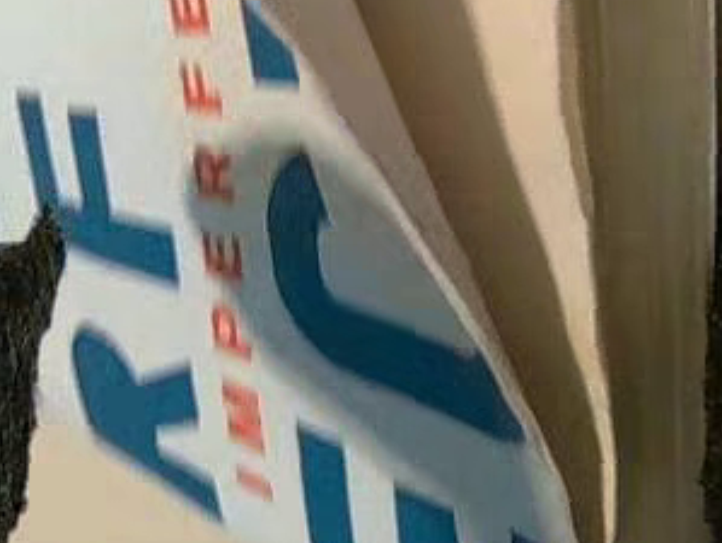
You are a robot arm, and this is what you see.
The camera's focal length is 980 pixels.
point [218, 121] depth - 11.0 cm
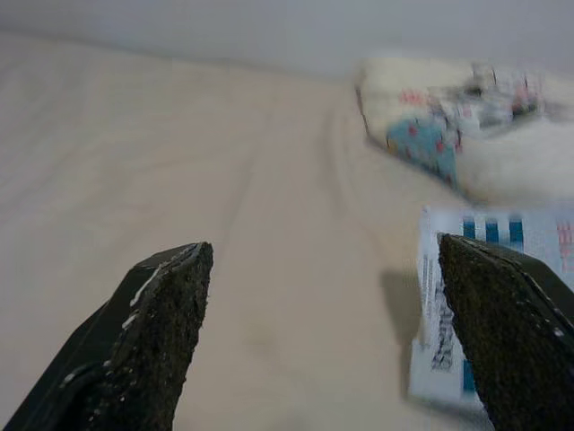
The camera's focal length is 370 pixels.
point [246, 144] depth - 56.9 cm
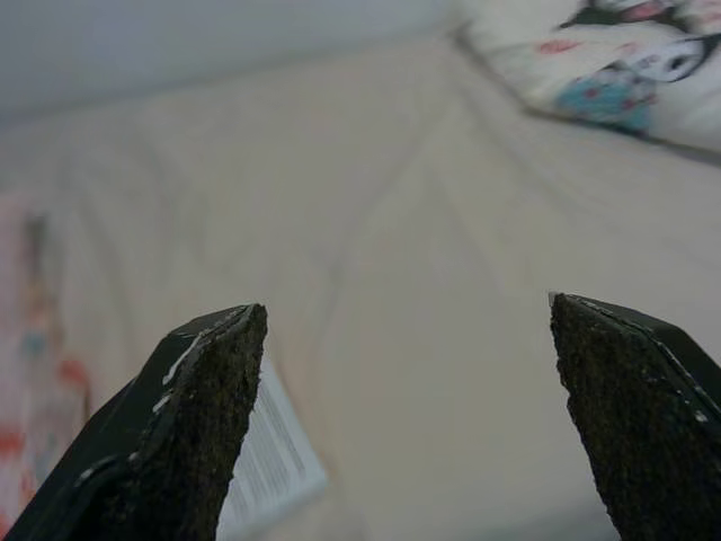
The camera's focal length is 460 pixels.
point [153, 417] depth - 6.1 cm
